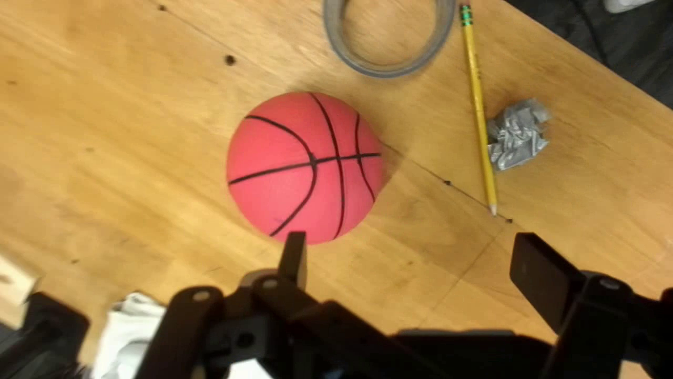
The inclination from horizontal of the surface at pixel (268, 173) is 10 deg.
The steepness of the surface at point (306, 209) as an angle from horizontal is 17 deg.
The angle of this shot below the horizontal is 68 deg.
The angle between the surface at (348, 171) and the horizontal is 44 deg.
